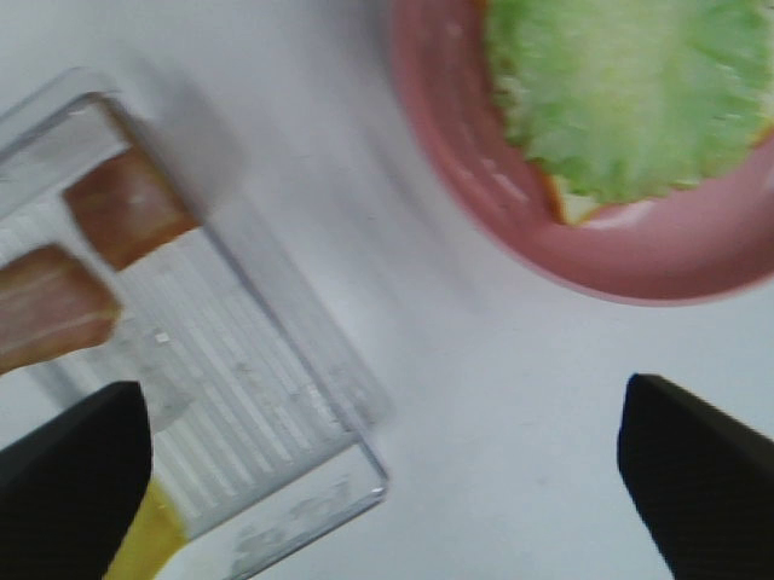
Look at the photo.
Hand cam up/down from the gripper axis for the lettuce at (629, 98): up
forward gap from the jaw tips along the gripper's pointing direction to the lettuce at (629, 98) (cm): 14.7
the lettuce at (629, 98) left-right relation to gripper: right
